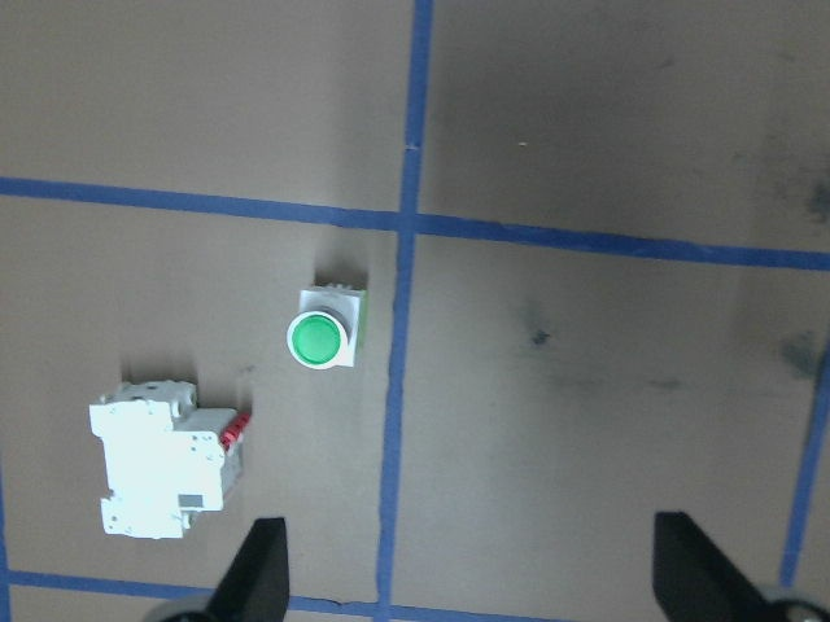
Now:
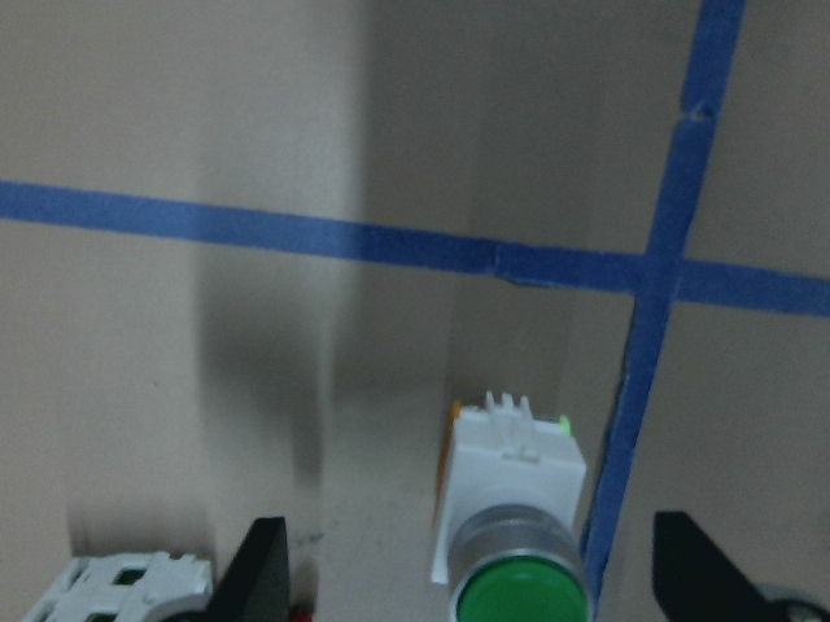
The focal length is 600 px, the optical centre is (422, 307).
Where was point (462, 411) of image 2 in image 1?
[314, 287]
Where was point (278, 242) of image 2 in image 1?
[227, 211]
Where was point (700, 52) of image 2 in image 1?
[411, 119]
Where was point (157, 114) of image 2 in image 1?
[172, 154]
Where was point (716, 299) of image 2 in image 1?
[436, 233]
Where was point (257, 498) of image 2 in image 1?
[219, 348]
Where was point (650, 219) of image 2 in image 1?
[399, 195]
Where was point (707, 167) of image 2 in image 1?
[422, 170]
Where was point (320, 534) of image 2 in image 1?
[252, 366]
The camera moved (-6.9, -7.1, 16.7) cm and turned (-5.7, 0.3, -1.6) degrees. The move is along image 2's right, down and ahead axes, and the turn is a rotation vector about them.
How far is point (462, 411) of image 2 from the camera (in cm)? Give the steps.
In image 1: (314, 287)
Lens distortion: small
Without the rotation = (314, 287) rotated by (5.7, -0.3, 1.6) degrees = (311, 224)
Parallax in y = 224 − 411 = -187 px
Pixels from centre = 224 − 307 = -83 px
Depth = (focal length × move down − pixels from centre × move ahead) ÷ parallax = (600 × (-7.1) − (-83) × 16.7) ÷ (-187) = (-4260 − (-1386.1)) ÷ (-187) = -2873.9 ÷ (-187) = 15.4 cm
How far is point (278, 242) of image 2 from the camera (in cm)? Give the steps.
In image 1: (227, 211)
Lens distortion: small
Without the rotation = (227, 211) rotated by (5.7, -0.3, 1.6) degrees = (223, 143)
Parallax in y = 143 − 242 = -99 px
Pixels from centre = 143 − 307 = -164 px
Depth = (focal length × move down − pixels from centre × move ahead) ÷ parallax = (600 × (-7.1) − (-164) × 16.7) ÷ (-99) = (-4260 − (-2738.8)) ÷ (-99) = -1521.2 ÷ (-99) = 15.4 cm
